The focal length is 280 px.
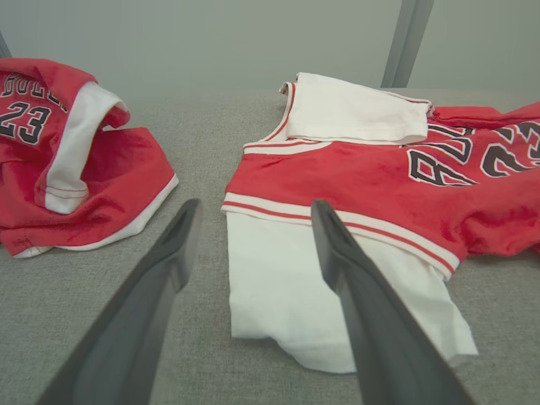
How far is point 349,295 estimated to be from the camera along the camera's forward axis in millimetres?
74

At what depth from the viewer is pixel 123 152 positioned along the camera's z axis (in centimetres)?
22.5

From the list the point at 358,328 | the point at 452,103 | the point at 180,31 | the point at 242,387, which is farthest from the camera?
the point at 180,31

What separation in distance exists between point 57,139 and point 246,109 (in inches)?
8.84

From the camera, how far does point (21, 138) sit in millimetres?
182

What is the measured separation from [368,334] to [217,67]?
0.736m

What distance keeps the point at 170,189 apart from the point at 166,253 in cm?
15.9

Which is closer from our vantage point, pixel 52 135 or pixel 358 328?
pixel 358 328

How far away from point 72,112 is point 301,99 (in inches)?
8.42

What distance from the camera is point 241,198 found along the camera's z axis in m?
0.214

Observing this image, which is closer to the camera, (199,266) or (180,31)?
(199,266)

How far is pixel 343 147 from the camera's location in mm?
269

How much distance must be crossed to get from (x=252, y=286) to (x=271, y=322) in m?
0.024

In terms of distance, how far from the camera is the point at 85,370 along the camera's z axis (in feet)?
0.167

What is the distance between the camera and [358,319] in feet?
0.225

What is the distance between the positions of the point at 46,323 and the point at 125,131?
6.01 inches

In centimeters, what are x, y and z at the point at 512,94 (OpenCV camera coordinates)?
(35.6, -15.9, 41.2)

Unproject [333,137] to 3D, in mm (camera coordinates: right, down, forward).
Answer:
(63, -66, 279)

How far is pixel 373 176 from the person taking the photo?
21.8 centimetres

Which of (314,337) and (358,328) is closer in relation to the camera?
(358,328)

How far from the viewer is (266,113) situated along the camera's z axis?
34.3cm

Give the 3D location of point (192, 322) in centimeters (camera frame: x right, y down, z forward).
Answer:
(-4.5, 7.0, 15.9)

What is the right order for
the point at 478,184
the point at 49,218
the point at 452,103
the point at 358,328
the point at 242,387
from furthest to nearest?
the point at 452,103
the point at 478,184
the point at 49,218
the point at 242,387
the point at 358,328
